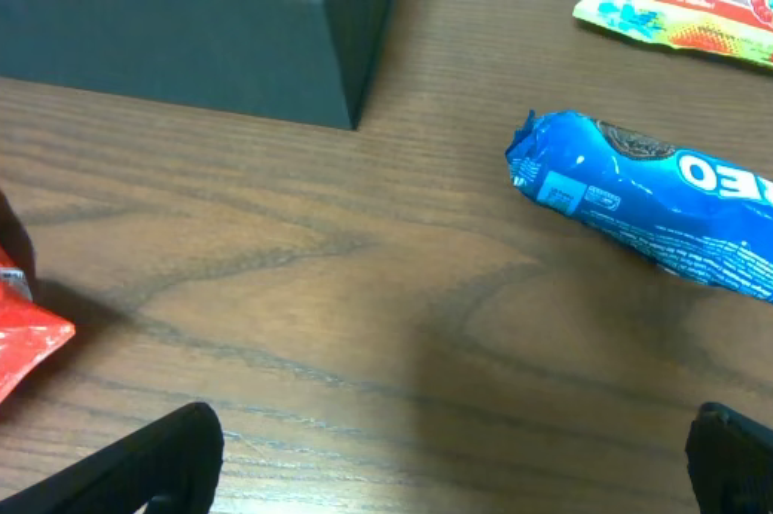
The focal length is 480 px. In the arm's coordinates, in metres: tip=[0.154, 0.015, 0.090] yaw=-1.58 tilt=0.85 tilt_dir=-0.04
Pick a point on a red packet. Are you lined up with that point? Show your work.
Red packet: pixel (26, 333)
Where the gripper would land if lowered straight down: (441, 460)
Error right in the image ≈ -0.150 m
Error up in the image ≈ 0.039 m
Image right, in the arm's axes = (cos(yaw), sin(yaw)) = (cos(-1.58), sin(-1.58)) = (-0.009, -1.000)
Image up, in the arm's axes = (-sin(yaw), cos(yaw)) = (1.000, -0.009)
Move = error right × image right + error up × image up = -0.150 × (-0.009, -1.000) + 0.039 × (1.000, -0.009) = (0.040, 0.150) m
Goal = tip + move = (0.154, 0.015) + (0.040, 0.150) = (0.194, 0.165) m
Length of the move = √(0.040² + 0.150²) = 0.155 m
Lined up (within 0.02 m)? 0.155 ≥ 0.02, so no
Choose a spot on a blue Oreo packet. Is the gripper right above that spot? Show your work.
Blue Oreo packet: pixel (718, 223)
Where the gripper would land if lowered straight down: (441, 460)
Error right in the image ≈ 0.108 m
Error up in the image ≈ 0.087 m
Image right, in the arm's axes = (cos(yaw), sin(yaw)) = (cos(-1.58), sin(-1.58)) = (-0.009, -1.000)
Image up, in the arm's axes = (-sin(yaw), cos(yaw)) = (1.000, -0.009)
Move = error right × image right + error up × image up = 0.108 × (-0.009, -1.000) + 0.087 × (1.000, -0.009) = (0.086, -0.109) m
Goal = tip + move = (0.154, 0.015) + (0.086, -0.109) = (0.240, -0.094) m
Length of the move = √(0.086² + (-0.109)²) = 0.139 m
Lined up (within 0.02 m)? 0.139 ≥ 0.02, so no
